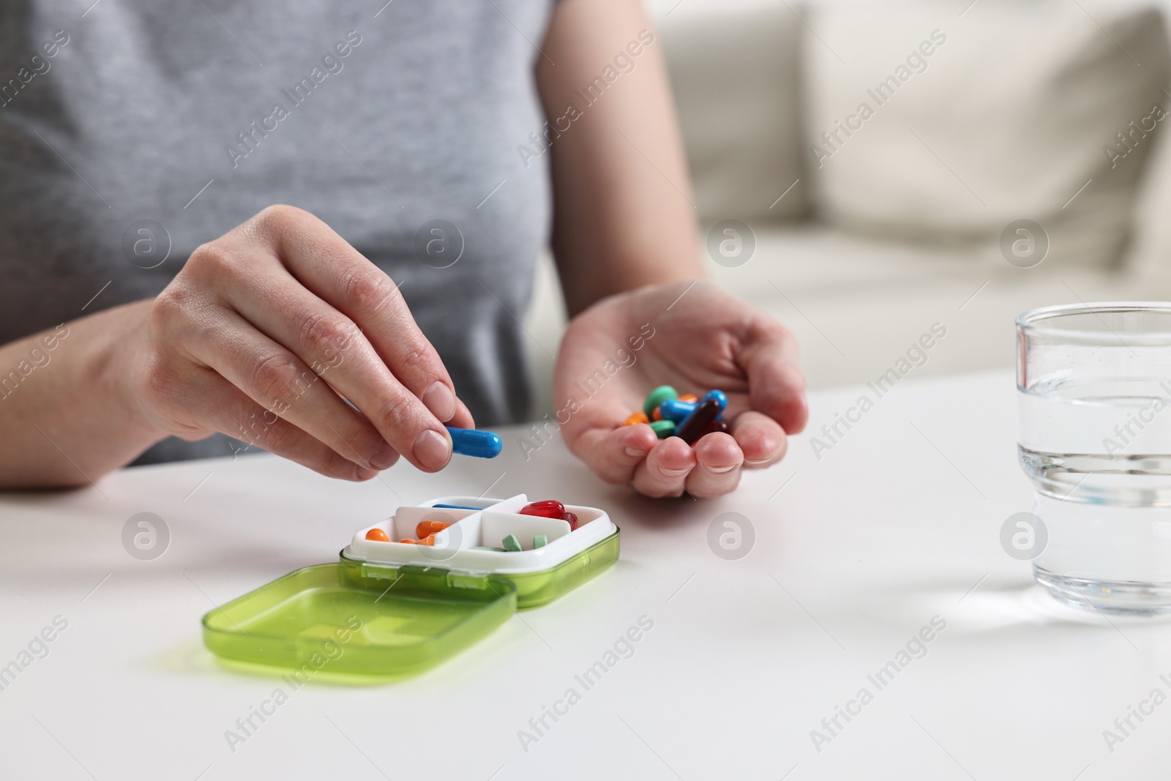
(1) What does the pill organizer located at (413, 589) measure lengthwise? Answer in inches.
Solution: Roughly 4.7 in.
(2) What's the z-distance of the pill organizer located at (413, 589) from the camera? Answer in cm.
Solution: About 44.1 cm.
